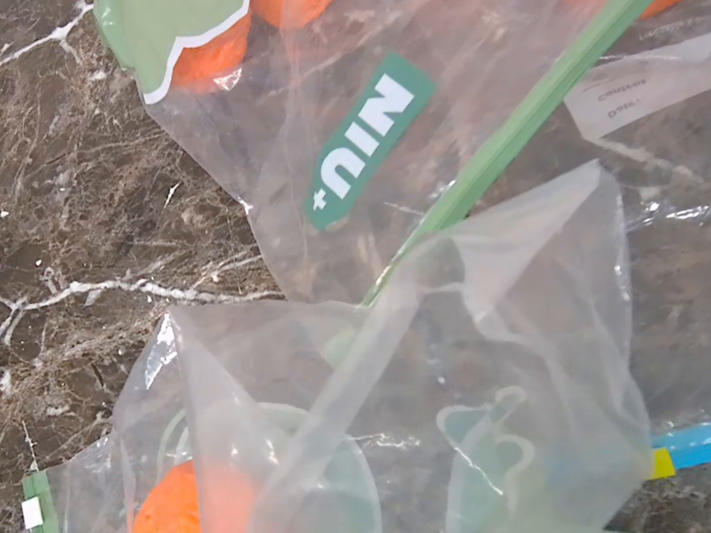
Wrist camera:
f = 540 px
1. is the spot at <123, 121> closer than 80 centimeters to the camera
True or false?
true
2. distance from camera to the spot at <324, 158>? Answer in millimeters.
227 millimeters
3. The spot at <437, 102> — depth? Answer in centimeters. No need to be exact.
21 centimeters
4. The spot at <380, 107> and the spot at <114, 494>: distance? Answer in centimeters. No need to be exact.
22 centimeters
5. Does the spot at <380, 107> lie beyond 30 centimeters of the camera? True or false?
false
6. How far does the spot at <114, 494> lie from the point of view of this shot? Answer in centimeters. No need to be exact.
25 centimeters
